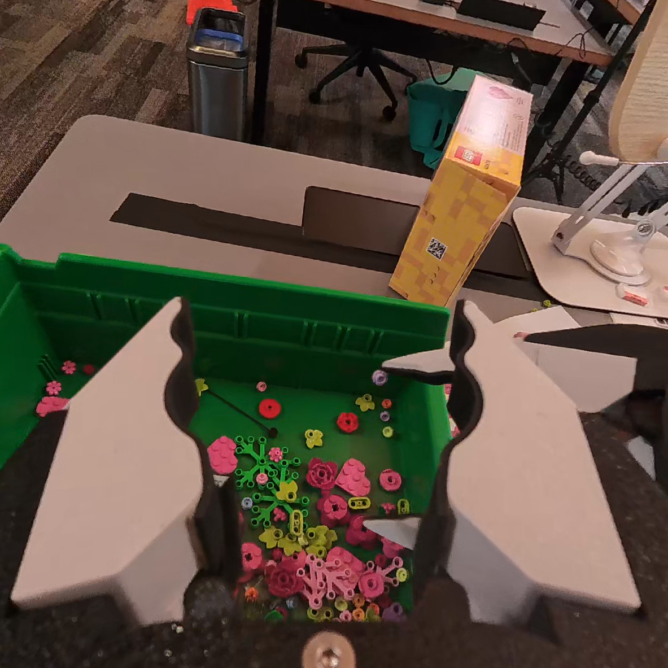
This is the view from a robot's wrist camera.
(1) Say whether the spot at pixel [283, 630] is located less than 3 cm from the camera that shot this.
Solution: No.
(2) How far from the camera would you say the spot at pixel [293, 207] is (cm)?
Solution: 50.5 cm.
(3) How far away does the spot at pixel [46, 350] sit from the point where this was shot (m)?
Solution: 0.312 m.
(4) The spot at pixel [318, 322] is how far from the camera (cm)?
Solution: 30.7 cm.
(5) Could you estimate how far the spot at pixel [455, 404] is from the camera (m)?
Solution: 0.106 m.
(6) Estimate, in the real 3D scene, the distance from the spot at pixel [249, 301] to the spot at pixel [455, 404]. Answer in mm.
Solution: 208 mm.
